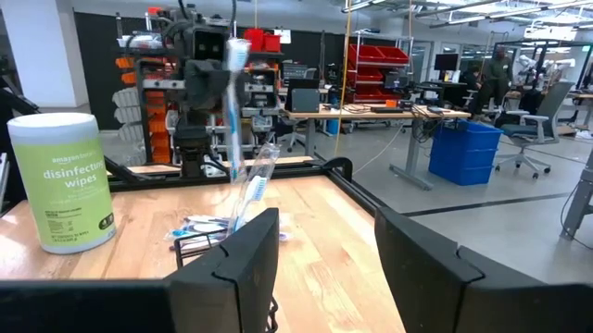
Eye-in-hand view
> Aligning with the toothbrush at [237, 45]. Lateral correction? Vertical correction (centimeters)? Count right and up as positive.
(-8.0, +6.7)
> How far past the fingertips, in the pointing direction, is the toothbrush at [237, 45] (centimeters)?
27.7
